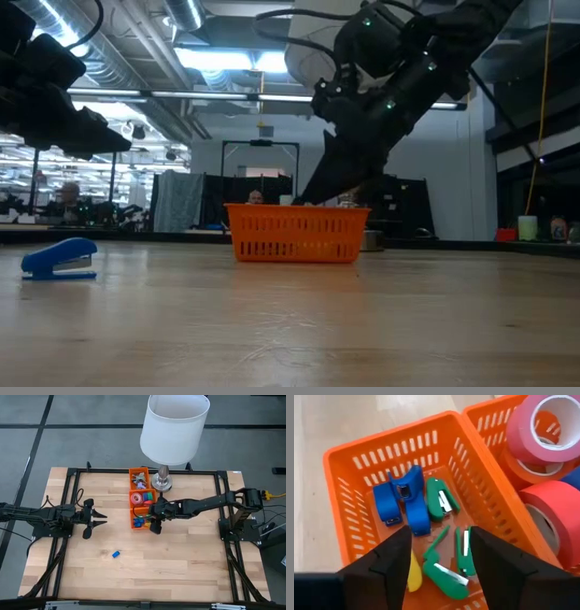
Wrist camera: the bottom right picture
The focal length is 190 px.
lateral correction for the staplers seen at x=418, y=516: Left.
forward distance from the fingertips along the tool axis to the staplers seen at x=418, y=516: 5 cm.
